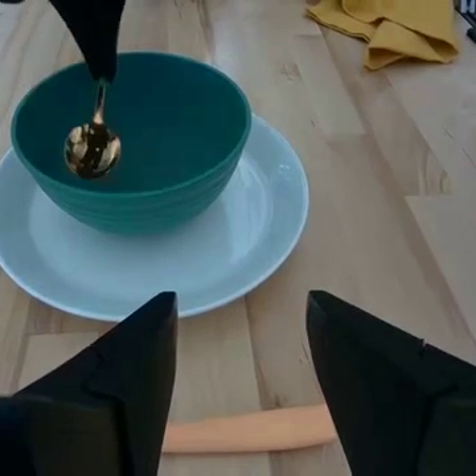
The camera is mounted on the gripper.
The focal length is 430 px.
- How far is it, along the gripper's heading, from the fingertips to the plate located at <91, 271>? Measure in centimetres. Format: JSON
- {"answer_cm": 16.1}
- What's the left-right separation from the fingertips to the plate located at <91, 271>? Measure in centimetres. Format: JSON Use signs: + is right.
- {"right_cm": -8.7}
- how far to the spoon located at <91, 146> from the fingertips
Measure in centimetres. Format: JSON
- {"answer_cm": 18.9}
- In the approach direction, what's the distance between the fingertips and the bowl located at <176, 106>? Measure in centimetres. Format: JSON
- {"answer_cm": 24.0}
